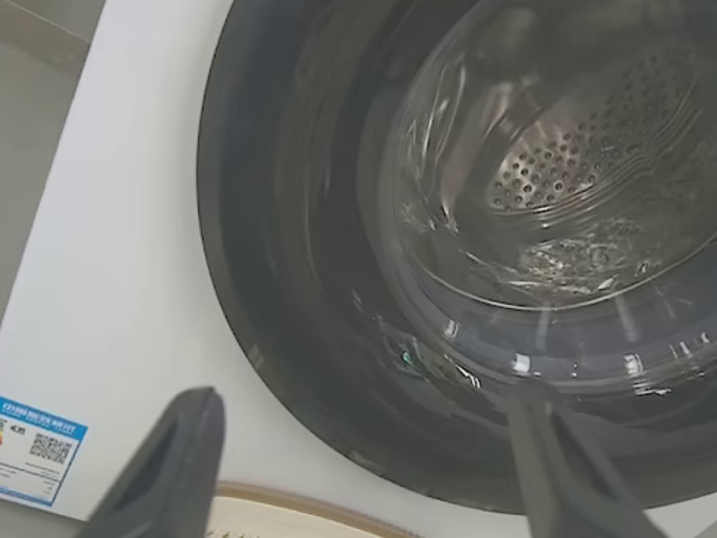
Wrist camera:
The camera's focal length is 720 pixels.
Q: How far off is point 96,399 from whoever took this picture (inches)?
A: 19.5 inches.
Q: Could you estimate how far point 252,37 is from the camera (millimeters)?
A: 338 millimeters.
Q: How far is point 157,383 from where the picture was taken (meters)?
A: 0.488 meters.
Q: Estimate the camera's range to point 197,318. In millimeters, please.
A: 459 millimeters.
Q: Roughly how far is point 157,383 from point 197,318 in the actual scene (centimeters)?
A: 6.3 centimeters.
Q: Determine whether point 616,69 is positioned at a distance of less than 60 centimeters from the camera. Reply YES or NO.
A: YES.
